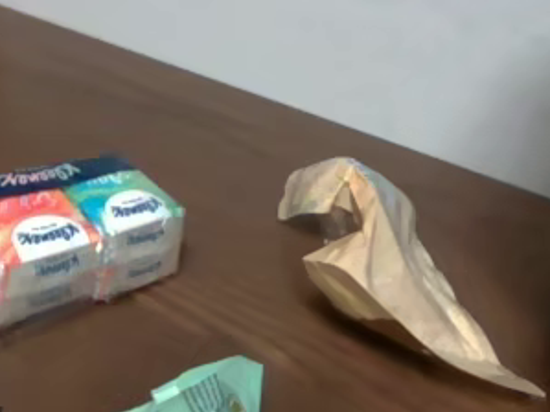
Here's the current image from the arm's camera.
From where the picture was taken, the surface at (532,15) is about 53 centimetres away.
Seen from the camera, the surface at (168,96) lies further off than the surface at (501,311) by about 17 centimetres.
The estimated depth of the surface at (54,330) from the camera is 32 centimetres.
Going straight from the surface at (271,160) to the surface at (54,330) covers 26 centimetres.
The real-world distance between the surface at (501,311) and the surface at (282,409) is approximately 19 centimetres.
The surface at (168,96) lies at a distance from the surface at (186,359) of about 34 centimetres.
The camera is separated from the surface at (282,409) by 31 centimetres.
